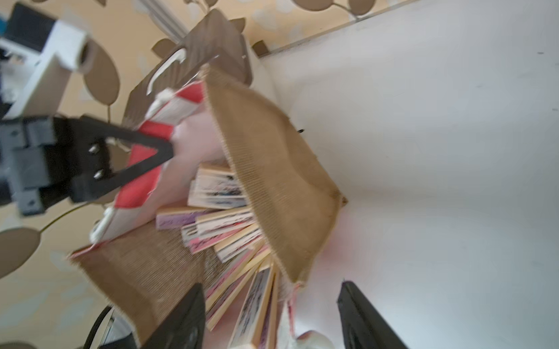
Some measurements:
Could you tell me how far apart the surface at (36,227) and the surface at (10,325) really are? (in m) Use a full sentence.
The distance from the surface at (36,227) to the surface at (10,325) is 0.198 meters.
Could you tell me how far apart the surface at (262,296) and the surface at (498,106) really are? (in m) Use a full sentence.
The distance from the surface at (262,296) to the surface at (498,106) is 0.391 meters.
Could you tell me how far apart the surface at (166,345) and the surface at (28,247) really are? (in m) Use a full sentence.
The distance from the surface at (166,345) to the surface at (28,247) is 0.696 meters.
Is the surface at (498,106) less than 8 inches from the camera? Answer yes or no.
No.
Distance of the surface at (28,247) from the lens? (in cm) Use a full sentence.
In camera coordinates, the surface at (28,247) has a depth of 48.8 centimeters.
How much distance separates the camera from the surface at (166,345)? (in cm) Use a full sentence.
Along the camera's viewing axis, the surface at (166,345) is 6.5 centimeters out.
